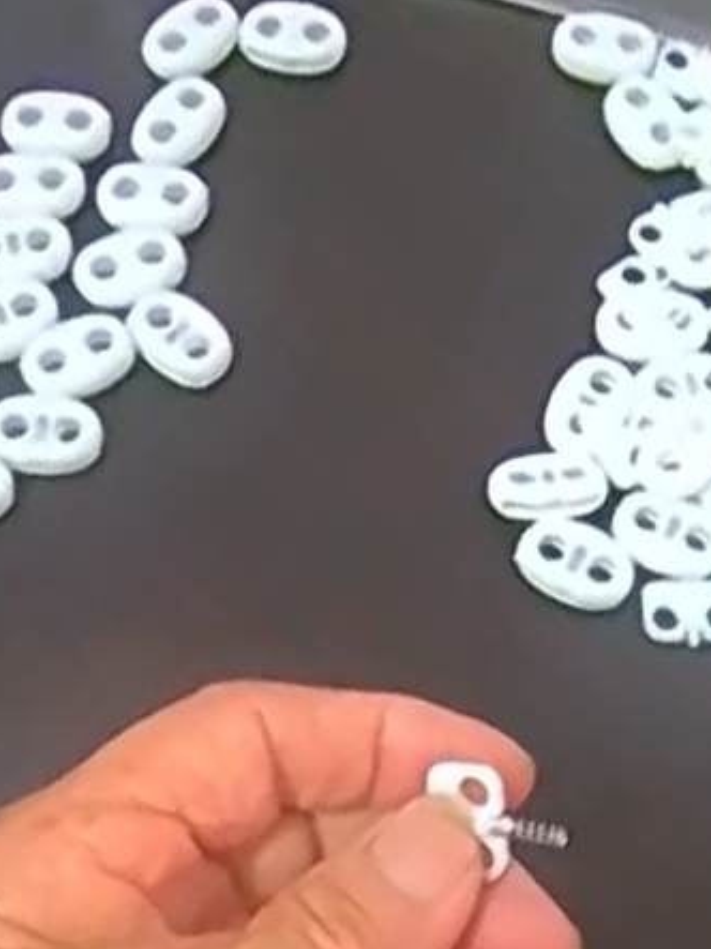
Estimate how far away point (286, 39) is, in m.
0.334
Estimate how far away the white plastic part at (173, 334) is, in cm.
31.2
